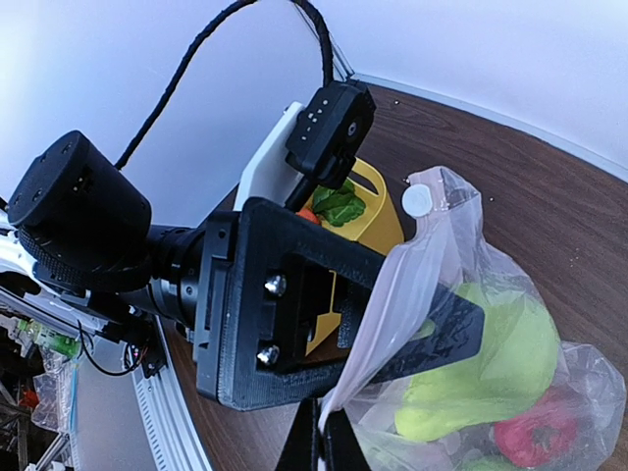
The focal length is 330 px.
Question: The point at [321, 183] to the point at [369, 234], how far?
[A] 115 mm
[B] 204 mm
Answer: B

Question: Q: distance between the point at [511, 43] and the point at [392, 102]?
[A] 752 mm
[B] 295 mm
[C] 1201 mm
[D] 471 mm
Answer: B

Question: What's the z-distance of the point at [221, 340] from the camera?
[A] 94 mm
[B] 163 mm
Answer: A

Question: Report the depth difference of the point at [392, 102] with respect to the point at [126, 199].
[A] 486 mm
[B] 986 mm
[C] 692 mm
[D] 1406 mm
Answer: A

